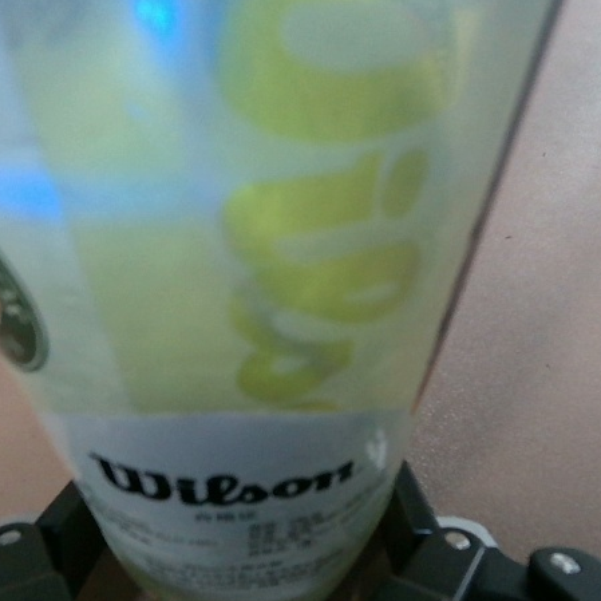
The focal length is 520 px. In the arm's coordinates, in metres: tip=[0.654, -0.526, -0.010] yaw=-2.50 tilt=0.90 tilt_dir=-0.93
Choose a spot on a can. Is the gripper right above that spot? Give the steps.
Can: pixel (252, 324)
Spot straight below the gripper: (250, 499)
Error right in the picture: about 0.008 m
Error up in the picture: about -0.030 m, after correcting for the viewing angle (in raw pixels, the point is above the landing spot)
Picture right, in the arm's axes = (cos(yaw), sin(yaw)) = (cos(-2.50), sin(-2.50)) = (-0.801, -0.598)
Picture up, in the arm's axes = (-sin(yaw), cos(yaw)) = (0.598, -0.801)
Move = error right * picture right + error up * picture up = 0.008 * (-0.801, -0.598) + (-0.030) * (0.598, -0.801) = (-0.024, 0.019) m
Goal = tip + move = (0.654, -0.526) + (-0.024, 0.019) = (0.630, -0.507) m
Length of the move = sqrt((-0.024)^2 + 0.019^2) = 0.031 m
Lined up (within 0.02 m)? 0.031 >= 0.02, so no
